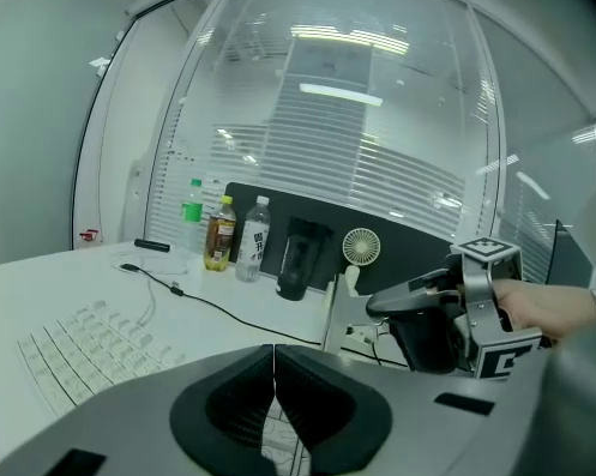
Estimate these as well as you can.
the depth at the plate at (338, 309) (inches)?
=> I'd say 8.9 inches.
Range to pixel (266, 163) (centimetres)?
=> Approximately 57.0 centimetres.
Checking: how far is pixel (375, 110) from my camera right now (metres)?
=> It's roughly 0.533 metres from the lens.
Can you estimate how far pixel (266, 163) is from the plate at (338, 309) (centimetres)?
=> approx 50.6 centimetres
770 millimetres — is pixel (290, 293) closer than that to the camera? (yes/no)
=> yes
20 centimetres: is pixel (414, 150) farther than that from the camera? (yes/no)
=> yes
